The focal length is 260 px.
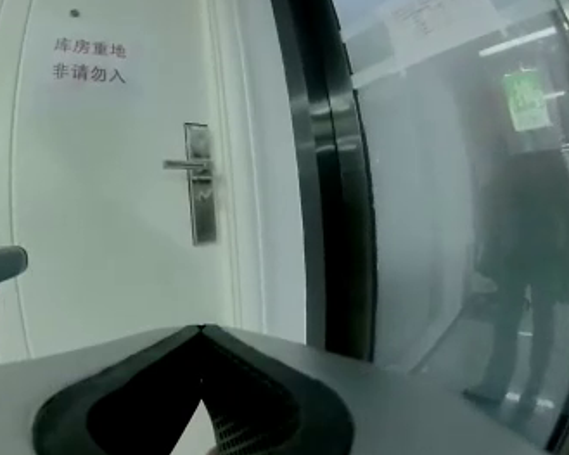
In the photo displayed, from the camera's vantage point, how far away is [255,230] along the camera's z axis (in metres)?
0.739

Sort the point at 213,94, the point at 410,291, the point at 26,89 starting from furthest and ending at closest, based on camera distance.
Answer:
1. the point at 410,291
2. the point at 213,94
3. the point at 26,89

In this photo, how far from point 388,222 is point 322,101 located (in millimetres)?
462

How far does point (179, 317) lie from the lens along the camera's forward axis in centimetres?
63.2

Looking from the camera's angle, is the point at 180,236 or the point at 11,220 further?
the point at 180,236

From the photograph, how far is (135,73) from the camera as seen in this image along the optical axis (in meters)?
0.530

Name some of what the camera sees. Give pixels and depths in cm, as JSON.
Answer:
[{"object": "door lock", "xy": [196, 210], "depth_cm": 65.7}]

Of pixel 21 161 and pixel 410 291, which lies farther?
pixel 410 291

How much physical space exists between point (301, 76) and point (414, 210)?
1.860 ft

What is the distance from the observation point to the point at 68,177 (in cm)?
43.5

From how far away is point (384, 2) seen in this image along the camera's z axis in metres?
0.692

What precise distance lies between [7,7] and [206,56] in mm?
589

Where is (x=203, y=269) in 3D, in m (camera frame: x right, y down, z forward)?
(-0.213, 0.115, 0.680)

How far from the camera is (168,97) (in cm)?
59.9

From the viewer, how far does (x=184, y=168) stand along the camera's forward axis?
0.578m

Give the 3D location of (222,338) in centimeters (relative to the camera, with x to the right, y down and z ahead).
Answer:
(-2.3, 4.6, 10.2)

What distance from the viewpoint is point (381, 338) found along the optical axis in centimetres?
89.2

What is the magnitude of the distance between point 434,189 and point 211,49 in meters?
0.763
